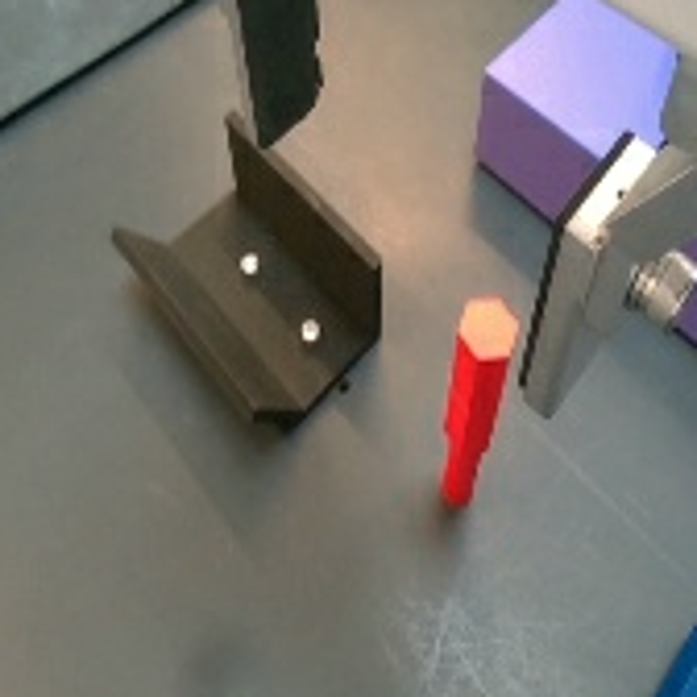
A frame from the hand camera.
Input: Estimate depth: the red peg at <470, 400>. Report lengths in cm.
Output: The camera is separated from the red peg at <470, 400> by 24.9 cm.
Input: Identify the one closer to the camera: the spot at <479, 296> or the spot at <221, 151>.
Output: Of the two, the spot at <479, 296> and the spot at <221, 151>, the one nearest the camera is the spot at <479, 296>.
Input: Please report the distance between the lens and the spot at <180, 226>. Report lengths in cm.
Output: Seen from the camera, the spot at <180, 226> lies at a depth of 39.9 cm.
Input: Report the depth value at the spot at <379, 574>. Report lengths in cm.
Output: The distance from the camera to the spot at <379, 574> is 30.0 cm.
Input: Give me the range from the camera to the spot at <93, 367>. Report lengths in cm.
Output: The distance from the camera to the spot at <93, 367> comes out to 35.5 cm.
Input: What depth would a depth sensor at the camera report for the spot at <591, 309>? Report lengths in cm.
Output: From where the picture was taken, the spot at <591, 309> is about 11.1 cm away.
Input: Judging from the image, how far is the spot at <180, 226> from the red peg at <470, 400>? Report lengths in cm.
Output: The estimated distance from the red peg at <470, 400> to the spot at <180, 226> is 22.4 cm.
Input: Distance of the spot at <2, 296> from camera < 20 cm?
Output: Nope
